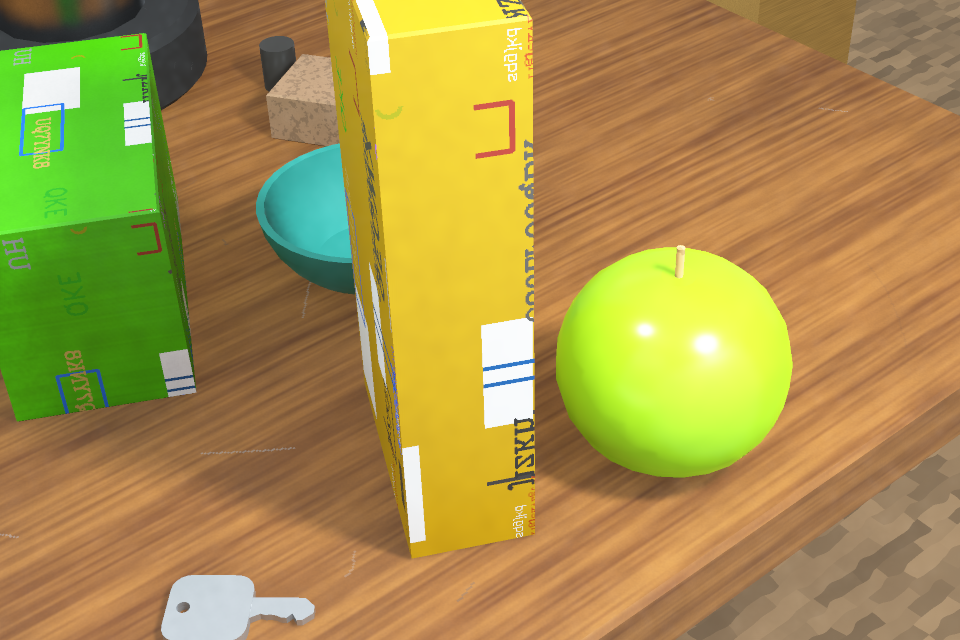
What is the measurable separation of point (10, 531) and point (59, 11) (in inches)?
10.40

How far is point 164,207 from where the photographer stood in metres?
0.467

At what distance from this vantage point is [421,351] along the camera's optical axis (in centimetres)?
37.3

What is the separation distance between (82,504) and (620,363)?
0.175 metres

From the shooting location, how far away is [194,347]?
19.82 inches

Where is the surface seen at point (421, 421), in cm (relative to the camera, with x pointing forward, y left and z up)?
(38.9, 1.6, -2.8)

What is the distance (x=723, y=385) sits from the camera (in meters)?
0.404

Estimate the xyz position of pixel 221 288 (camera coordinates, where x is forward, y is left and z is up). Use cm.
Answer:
(53.0, 9.7, 1.2)

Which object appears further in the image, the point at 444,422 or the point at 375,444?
the point at 375,444

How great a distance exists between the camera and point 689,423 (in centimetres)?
40.6

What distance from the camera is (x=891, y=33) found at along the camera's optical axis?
217.0 cm

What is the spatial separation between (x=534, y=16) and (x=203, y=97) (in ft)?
0.556

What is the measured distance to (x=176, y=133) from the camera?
2.034ft

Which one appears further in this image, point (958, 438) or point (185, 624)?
point (958, 438)

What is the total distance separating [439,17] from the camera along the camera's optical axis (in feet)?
1.057

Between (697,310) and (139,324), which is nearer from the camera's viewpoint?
(697,310)

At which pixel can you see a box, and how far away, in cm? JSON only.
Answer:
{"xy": [88, 232], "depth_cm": 43.6}

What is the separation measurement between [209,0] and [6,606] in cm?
39.7
